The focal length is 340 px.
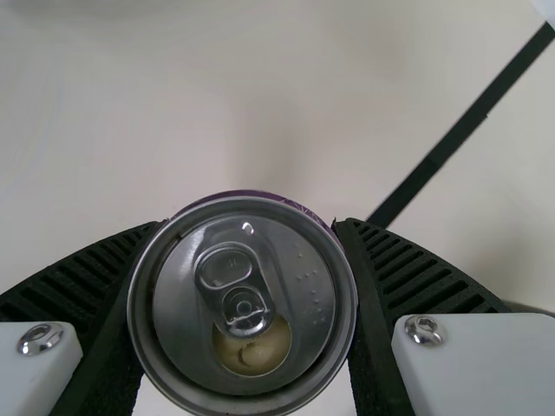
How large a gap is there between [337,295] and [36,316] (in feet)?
0.222

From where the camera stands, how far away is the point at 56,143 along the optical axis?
0.276 meters

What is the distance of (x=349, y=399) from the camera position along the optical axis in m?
0.301

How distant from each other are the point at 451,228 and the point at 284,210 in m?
0.279

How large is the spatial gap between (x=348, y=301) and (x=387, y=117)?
0.859 feet

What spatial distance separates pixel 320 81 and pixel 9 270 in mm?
302

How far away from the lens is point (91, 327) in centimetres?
7.3

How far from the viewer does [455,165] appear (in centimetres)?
31.7

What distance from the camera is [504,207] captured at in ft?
1.056

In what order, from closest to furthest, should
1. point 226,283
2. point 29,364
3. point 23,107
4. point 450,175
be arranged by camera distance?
point 29,364 → point 226,283 → point 23,107 → point 450,175

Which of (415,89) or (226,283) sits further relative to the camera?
(415,89)

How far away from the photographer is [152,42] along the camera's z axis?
11.29 inches

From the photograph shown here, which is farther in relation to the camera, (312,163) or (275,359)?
(312,163)

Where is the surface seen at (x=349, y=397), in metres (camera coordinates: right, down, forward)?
(0.063, 0.169, 0.301)

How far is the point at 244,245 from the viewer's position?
0.275 ft

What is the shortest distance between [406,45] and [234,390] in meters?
0.329

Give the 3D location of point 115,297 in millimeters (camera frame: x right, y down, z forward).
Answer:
(-39, 22, 82)

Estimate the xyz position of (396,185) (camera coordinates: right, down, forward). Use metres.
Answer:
(0.108, -0.021, 0.309)

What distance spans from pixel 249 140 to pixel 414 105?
156 millimetres

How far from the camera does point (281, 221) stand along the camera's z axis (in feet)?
0.288

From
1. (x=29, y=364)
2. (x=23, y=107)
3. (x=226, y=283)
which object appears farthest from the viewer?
(x=23, y=107)

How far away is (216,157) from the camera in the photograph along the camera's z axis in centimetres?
29.1

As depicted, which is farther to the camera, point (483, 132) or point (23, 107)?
point (483, 132)
